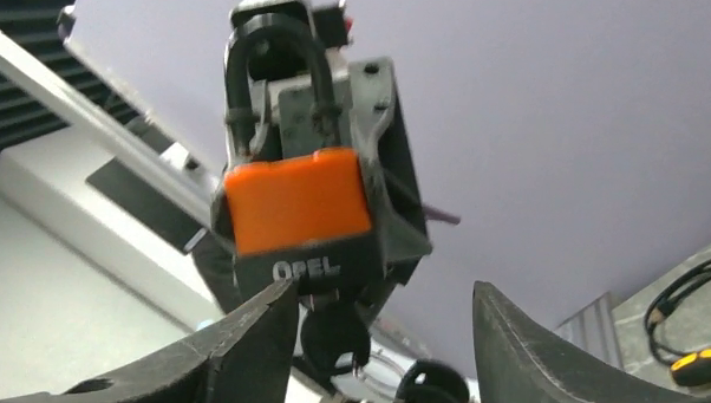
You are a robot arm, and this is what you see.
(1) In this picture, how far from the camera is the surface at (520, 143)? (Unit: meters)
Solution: 0.645 meters
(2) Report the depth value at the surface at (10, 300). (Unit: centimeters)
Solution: 299.2 centimeters
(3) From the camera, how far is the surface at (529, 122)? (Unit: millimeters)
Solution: 629 millimeters
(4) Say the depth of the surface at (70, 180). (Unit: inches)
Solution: 131.7 inches
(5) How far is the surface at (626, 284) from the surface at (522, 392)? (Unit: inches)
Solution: 27.6 inches
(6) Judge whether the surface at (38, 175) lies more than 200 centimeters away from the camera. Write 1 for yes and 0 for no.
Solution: 1
